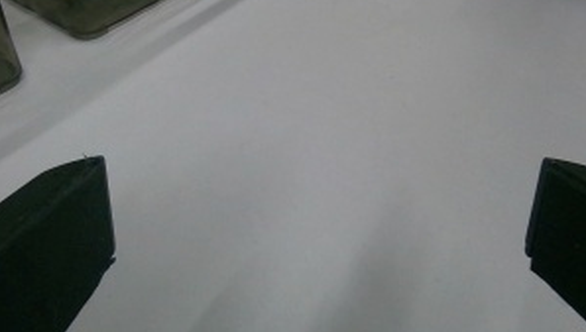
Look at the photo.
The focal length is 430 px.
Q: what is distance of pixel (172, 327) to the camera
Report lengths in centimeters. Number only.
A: 13.0
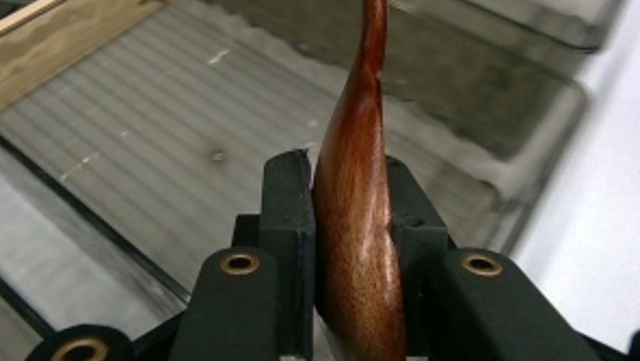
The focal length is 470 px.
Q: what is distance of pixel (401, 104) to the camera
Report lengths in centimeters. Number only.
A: 25.8
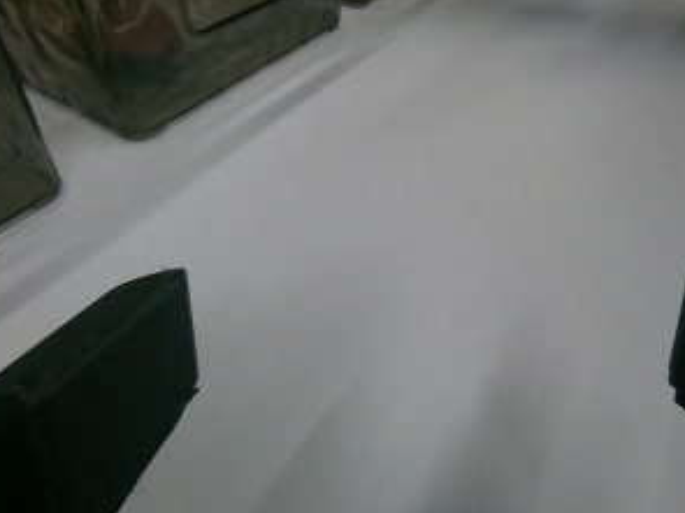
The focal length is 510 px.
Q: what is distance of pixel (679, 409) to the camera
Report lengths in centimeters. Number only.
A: 14.2
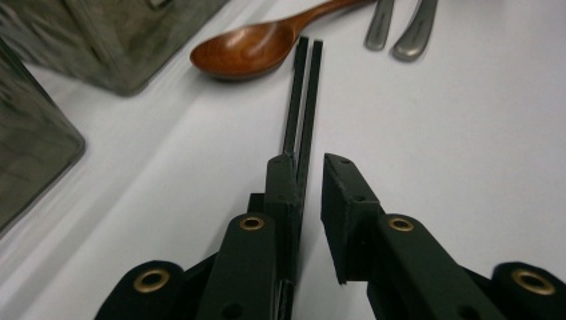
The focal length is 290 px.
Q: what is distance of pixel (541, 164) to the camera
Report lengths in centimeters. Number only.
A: 14.5
